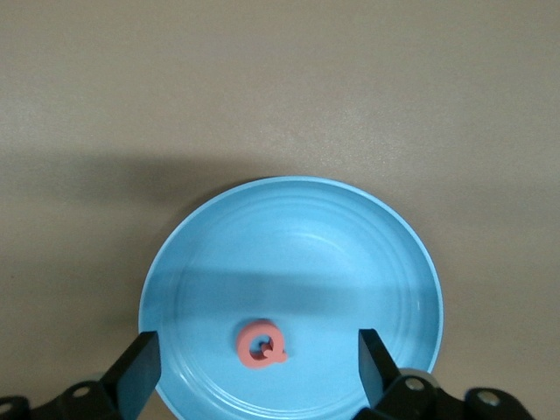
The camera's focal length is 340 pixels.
Q: Are my finger tips less than 120 mm off from the blue plate @ column 350, row 254?
A: No
B: Yes
A: B: Yes
